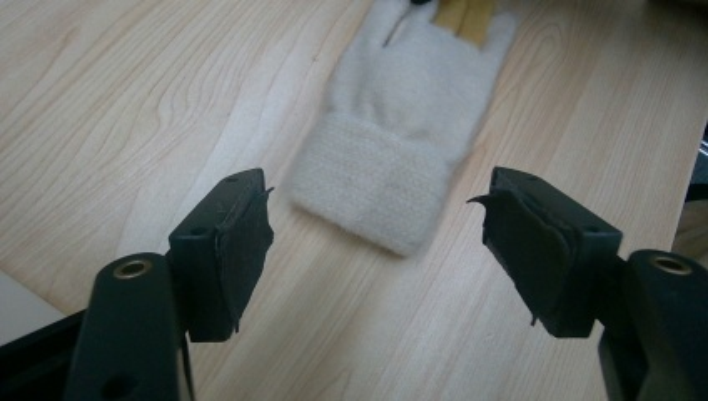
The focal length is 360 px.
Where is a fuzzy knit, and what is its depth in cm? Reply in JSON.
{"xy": [401, 126], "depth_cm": 18.3}
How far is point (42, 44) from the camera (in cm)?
20.0
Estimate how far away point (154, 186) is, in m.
0.181
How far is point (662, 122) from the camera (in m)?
0.236
